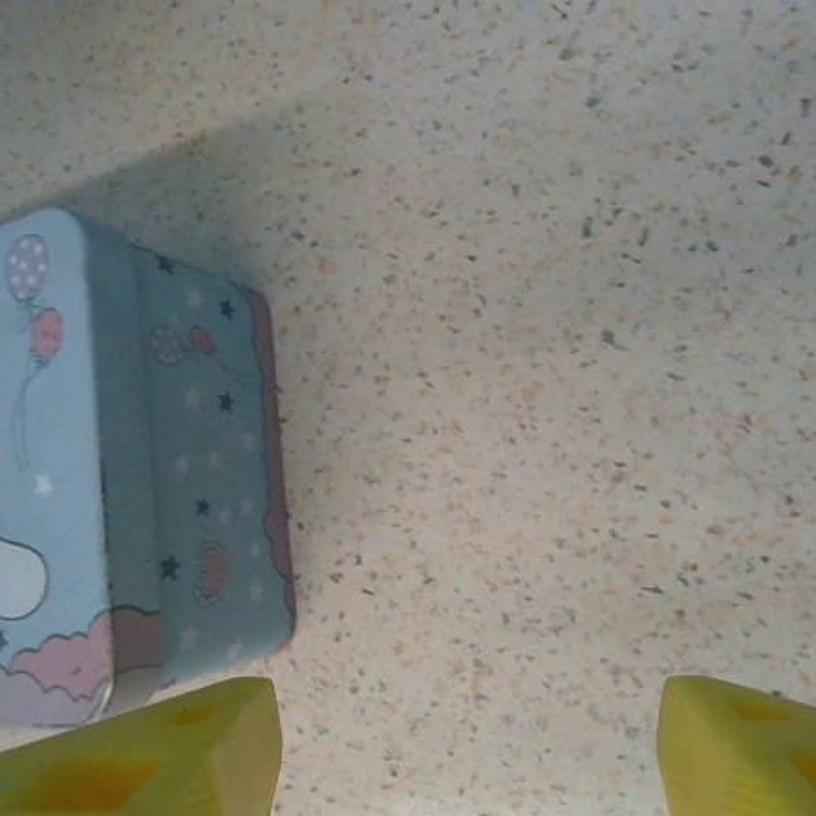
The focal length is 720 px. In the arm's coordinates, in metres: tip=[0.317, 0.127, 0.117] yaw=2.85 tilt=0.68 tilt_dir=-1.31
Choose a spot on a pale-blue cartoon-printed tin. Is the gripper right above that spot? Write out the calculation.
Pale-blue cartoon-printed tin: pixel (81, 553)
Going straight down, the gripper lands at: (624, 613)
Gap right in the image ≈ -0.112 m
Gap up in the image ≈ 0.019 m
Image right, in the arm's axes = (cos(yaw), sin(yaw)) = (cos(2.85), sin(2.85)) = (-0.958, 0.287)
Image up, in the arm's axes = (-sin(yaw), cos(yaw)) = (-0.287, -0.958)
Move = gap right × image right + gap up × image up = -0.112 × (-0.958, 0.287) + 0.019 × (-0.287, -0.958) = (0.102, -0.050) m
Target = tip + move = (0.317, 0.127) + (0.102, -0.050) = (0.419, 0.077) m
Distance to move = √(0.102² + (-0.050)²) = 0.114 m
Lined up (within 0.02 m)? 0.114 ≥ 0.02, so no
